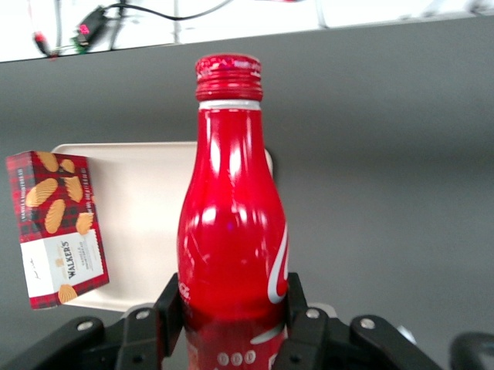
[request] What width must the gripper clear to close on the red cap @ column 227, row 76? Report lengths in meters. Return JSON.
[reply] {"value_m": 0.017}
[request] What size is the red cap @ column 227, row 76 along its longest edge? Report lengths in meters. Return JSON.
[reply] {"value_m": 0.025}
